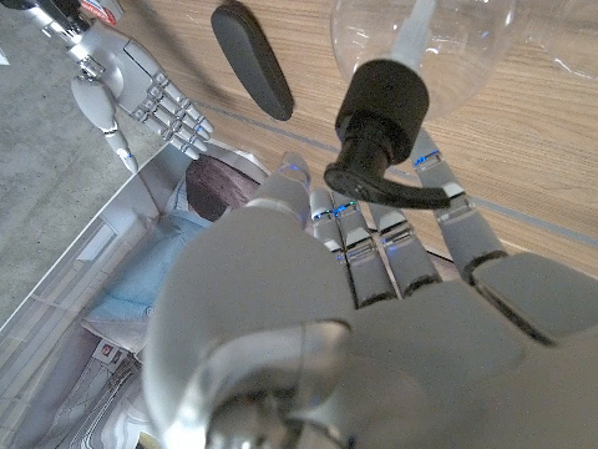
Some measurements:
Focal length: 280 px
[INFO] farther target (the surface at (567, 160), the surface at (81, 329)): The surface at (81, 329)
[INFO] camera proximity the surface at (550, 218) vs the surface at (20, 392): The surface at (550, 218)
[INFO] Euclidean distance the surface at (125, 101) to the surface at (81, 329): 63.7 cm
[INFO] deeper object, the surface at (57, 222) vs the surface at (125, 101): The surface at (57, 222)
